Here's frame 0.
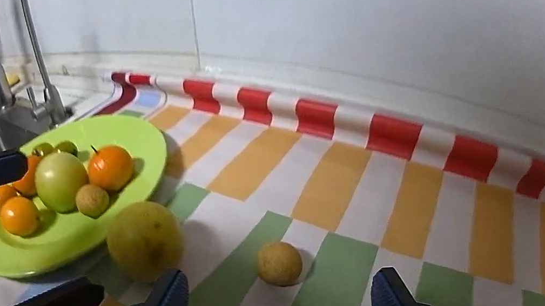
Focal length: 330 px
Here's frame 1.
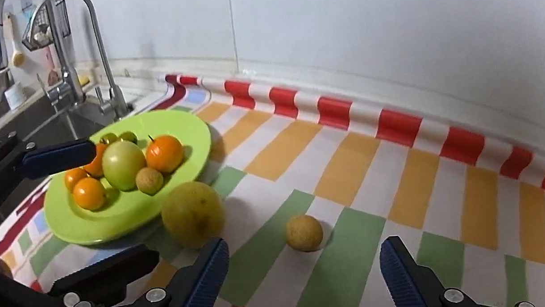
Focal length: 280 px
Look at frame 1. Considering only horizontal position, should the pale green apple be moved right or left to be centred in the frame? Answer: Right
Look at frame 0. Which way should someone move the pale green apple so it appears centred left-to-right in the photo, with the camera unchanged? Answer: Right
